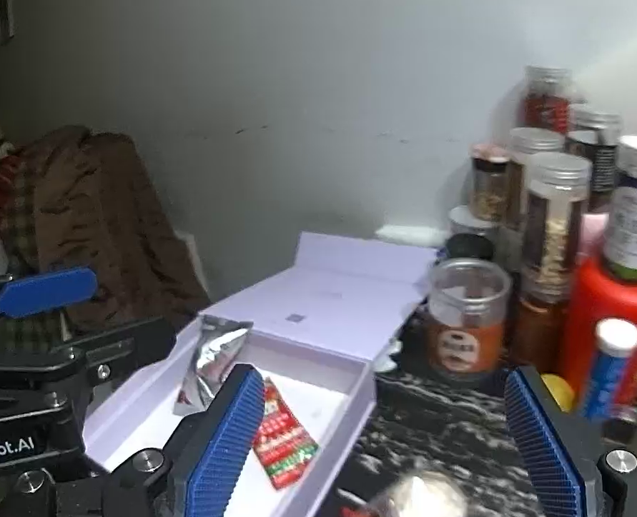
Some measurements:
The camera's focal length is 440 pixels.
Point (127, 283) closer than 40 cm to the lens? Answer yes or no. no
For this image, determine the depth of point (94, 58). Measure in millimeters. 1032 mm
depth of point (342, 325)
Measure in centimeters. 48.1 cm
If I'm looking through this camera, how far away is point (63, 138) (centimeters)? 84.0 cm
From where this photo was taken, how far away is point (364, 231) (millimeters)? 742 mm
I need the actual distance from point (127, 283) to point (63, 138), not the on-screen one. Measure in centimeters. 35.6 cm
